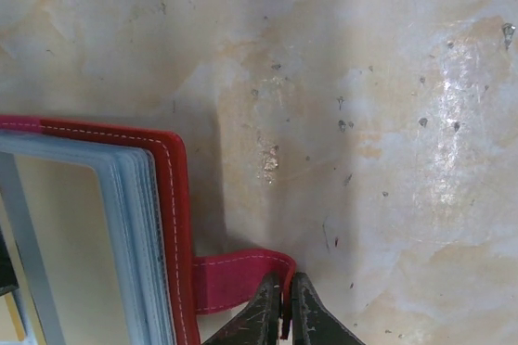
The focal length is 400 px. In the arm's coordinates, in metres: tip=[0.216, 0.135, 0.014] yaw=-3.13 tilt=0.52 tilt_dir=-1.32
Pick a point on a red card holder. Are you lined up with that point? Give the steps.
Red card holder: at (213, 282)
Going straight down, the gripper lands at: (289, 277)
Offset right in the picture: about -0.028 m
Offset up in the picture: about -0.001 m
Picture right, in the arm's axes = (cos(yaw), sin(yaw)) = (cos(-3.13), sin(-3.13)) = (-1.000, -0.012)
Picture up, in the arm's axes = (-sin(yaw), cos(yaw)) = (0.012, -1.000)
Move = offset right * picture right + offset up * picture up = -0.028 * (-1.000, -0.012) + (-0.001) * (0.012, -1.000) = (0.028, 0.001) m
Goal = tip + move = (0.216, 0.135) + (0.028, 0.001) = (0.244, 0.136) m
Distance to move = sqrt(0.028^2 + 0.001^2) = 0.028 m
Lined up (within 0.02 m)? 0.028 >= 0.02, so no
